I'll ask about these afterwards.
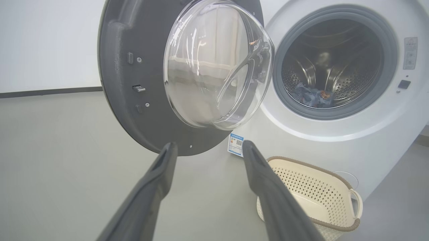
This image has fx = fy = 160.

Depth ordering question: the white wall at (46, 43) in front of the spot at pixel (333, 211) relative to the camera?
Nope.
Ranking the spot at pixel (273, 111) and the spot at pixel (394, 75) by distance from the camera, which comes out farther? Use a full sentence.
Between the spot at pixel (273, 111) and the spot at pixel (394, 75), the object deeper in the scene is the spot at pixel (273, 111).
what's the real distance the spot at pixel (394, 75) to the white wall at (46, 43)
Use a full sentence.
The spot at pixel (394, 75) and the white wall at (46, 43) are 2077 mm apart.
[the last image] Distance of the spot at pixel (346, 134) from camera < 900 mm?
Yep.
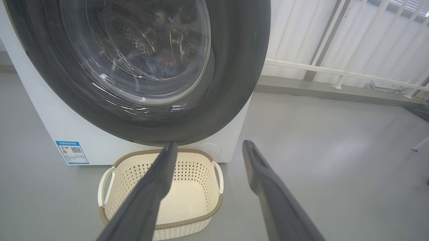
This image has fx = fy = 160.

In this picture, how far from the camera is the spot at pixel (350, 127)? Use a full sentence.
Looking through the camera, the spot at pixel (350, 127) is about 1067 mm away.
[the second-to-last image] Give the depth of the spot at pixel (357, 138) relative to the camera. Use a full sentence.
From the lens, the spot at pixel (357, 138) is about 496 mm away.
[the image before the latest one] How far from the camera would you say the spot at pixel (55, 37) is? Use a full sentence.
The depth at the spot at pixel (55, 37) is 1229 mm.
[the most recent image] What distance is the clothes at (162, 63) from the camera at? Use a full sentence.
Measured from the camera, the clothes at (162, 63) are 420 mm away.
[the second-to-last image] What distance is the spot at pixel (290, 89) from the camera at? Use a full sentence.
Seen from the camera, the spot at pixel (290, 89) lies at a depth of 663 mm.
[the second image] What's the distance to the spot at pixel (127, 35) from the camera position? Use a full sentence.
The camera's distance to the spot at pixel (127, 35) comes out to 386 mm.
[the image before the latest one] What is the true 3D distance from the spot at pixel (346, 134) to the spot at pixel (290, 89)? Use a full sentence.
The vector from the spot at pixel (346, 134) to the spot at pixel (290, 89) has a length of 253 mm.
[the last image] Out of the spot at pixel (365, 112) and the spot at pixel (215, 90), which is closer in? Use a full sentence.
Between the spot at pixel (365, 112) and the spot at pixel (215, 90), the lens is nearest to the spot at pixel (215, 90).
